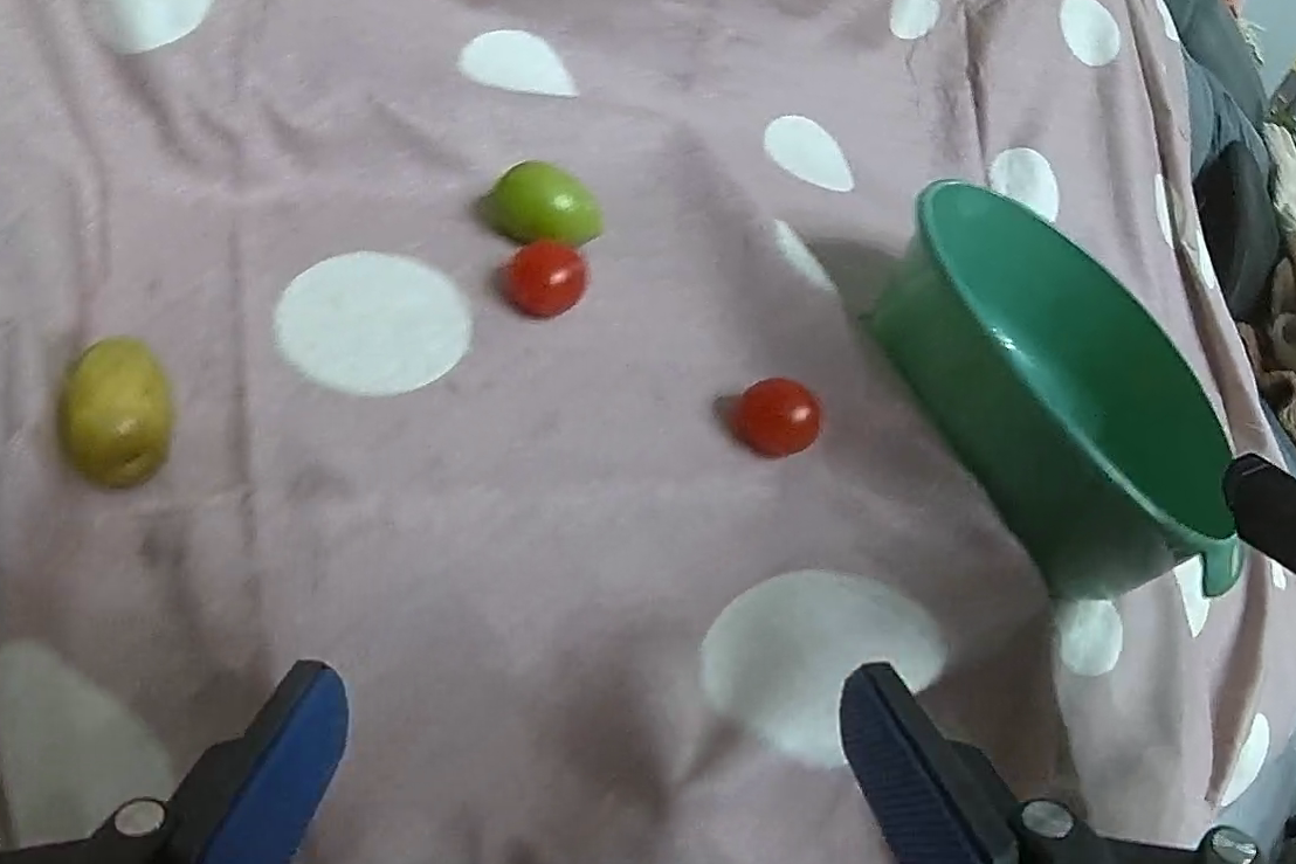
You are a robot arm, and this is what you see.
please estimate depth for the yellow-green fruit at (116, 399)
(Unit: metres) Maybe 0.154 m.
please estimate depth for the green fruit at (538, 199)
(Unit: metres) Maybe 0.262 m.
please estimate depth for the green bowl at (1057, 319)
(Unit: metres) Maybe 0.352 m.
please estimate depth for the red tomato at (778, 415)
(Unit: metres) Maybe 0.236 m.
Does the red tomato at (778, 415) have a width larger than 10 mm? yep
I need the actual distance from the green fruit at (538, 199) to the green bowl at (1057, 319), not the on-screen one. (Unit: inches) 12.0 in
